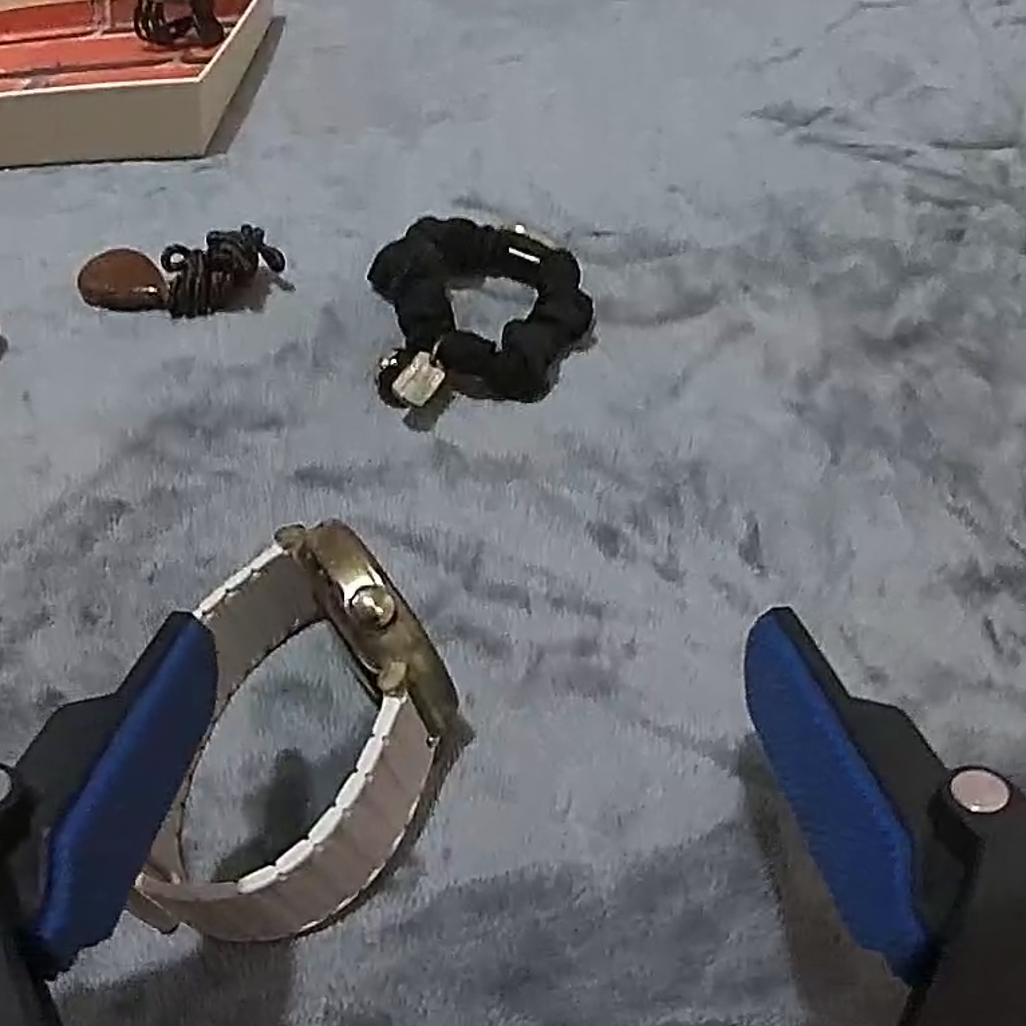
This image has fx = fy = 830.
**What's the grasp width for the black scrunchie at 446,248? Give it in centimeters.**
roughly 6 centimeters

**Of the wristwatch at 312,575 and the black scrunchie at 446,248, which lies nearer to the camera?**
The wristwatch is in front.

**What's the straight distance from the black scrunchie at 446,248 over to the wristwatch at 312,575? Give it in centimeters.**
Roughly 13 centimeters.

